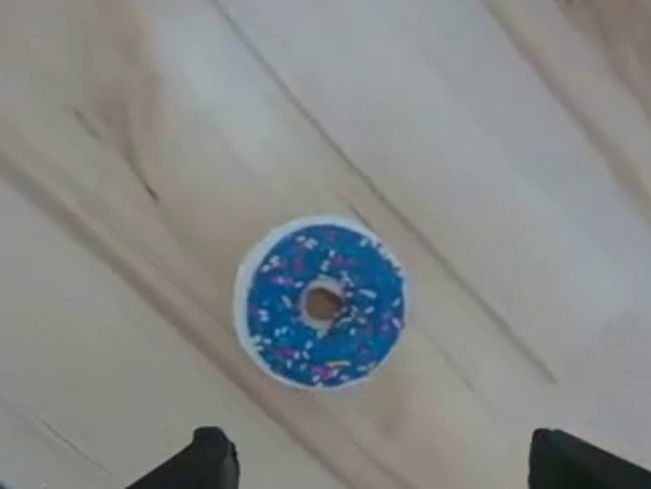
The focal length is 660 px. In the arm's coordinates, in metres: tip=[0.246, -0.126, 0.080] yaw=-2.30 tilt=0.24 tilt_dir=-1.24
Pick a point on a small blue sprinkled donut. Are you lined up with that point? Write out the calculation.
Small blue sprinkled donut: at (322, 304)
Going straight down, the gripper lands at: (330, 367)
Gap right in the picture ≈ -0.003 m
Gap up in the picture ≈ 0.018 m
Picture right, in the arm's axes = (cos(yaw), sin(yaw)) = (cos(-2.30), sin(-2.30)) = (-0.666, -0.746)
Picture up, in the arm's axes = (-sin(yaw), cos(yaw)) = (0.746, -0.666)
Move = gap right * picture right + gap up * picture up = -0.003 * (-0.666, -0.746) + 0.018 * (0.746, -0.666) = (0.015, -0.010) m
Target = tip + move = (0.246, -0.126) + (0.015, -0.010) = (0.261, -0.136) m
Distance to move = sqrt(0.015^2 + (-0.010)^2) = 0.018 m
Lined up (within 0.02 m)? 0.018 < 0.02, so yes
